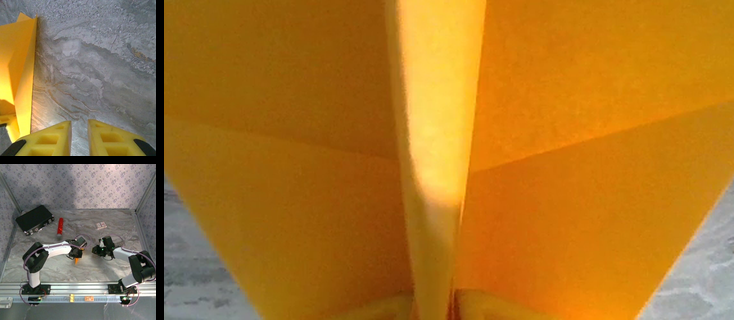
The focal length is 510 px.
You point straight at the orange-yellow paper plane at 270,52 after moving 0.9 inches to the left and 2.0 inches up.
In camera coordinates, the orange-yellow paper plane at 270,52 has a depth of 2.8 inches.
